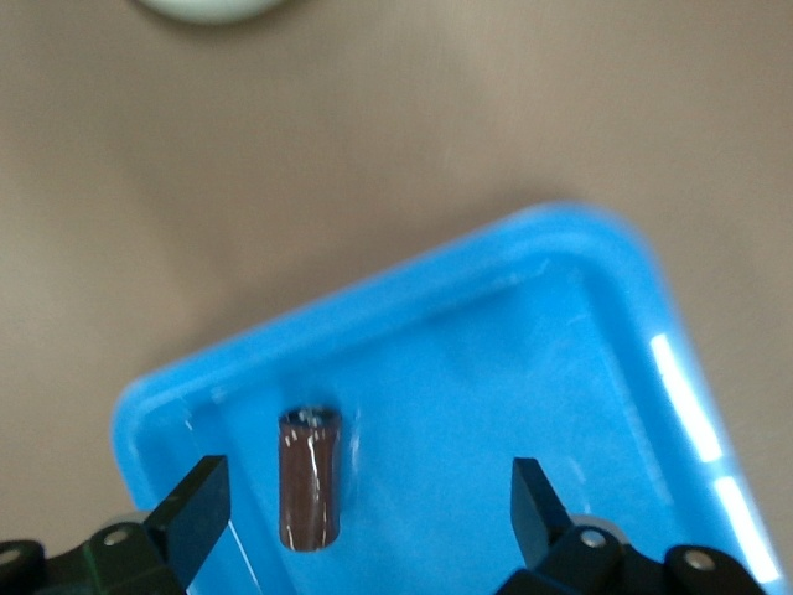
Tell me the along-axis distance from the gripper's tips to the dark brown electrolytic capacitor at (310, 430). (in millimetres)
About 48 millimetres, forward only.
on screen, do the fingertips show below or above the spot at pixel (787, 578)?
In the image, the fingertips are above the spot at pixel (787, 578).
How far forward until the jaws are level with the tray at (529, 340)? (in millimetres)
The tray at (529, 340): 48 millimetres.
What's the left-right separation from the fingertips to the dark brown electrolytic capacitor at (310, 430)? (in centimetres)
Around 3.0 centimetres to the left.
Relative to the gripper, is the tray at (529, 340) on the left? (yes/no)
no
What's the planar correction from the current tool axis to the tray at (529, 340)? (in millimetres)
It's 66 millimetres to the right and 42 millimetres up.
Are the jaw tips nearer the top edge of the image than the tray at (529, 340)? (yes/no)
No.
